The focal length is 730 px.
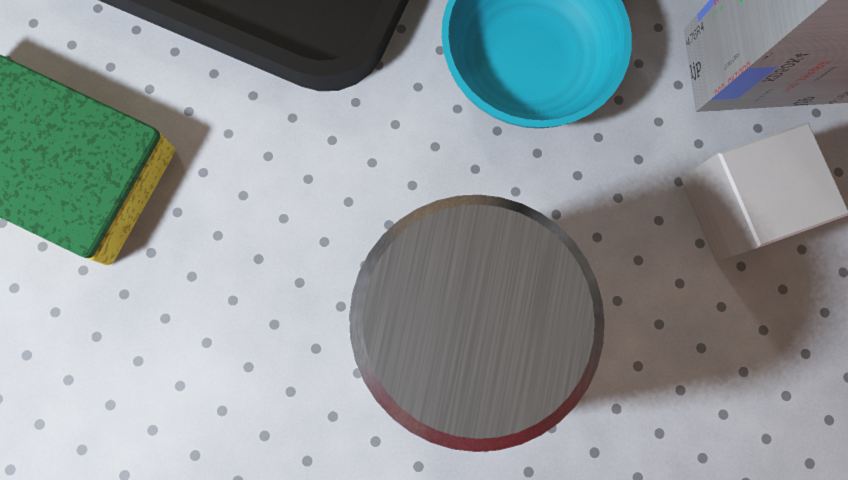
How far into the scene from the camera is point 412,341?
0.675 ft

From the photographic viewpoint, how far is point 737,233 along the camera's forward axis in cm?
29.9

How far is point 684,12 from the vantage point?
1.135 feet

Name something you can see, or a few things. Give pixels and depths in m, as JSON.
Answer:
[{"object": "bowl", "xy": [537, 56], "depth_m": 0.335}]

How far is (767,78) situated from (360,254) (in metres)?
0.185

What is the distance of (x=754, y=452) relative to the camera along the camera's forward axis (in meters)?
0.312

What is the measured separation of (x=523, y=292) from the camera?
209 millimetres

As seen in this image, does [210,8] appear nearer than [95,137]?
No

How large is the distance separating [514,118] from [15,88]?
20.5 centimetres

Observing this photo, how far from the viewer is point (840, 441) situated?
315 mm

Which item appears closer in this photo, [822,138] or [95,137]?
[95,137]

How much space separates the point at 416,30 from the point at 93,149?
0.150 metres

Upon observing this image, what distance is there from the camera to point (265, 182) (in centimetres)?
32.4

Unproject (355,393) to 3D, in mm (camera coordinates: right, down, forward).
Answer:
(-29, 65, 310)

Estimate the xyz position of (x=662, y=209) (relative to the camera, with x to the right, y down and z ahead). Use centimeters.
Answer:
(10.7, -1.4, 32.9)

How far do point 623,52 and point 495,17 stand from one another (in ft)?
0.200

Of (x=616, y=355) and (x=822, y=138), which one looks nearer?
(x=616, y=355)

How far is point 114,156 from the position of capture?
296 mm
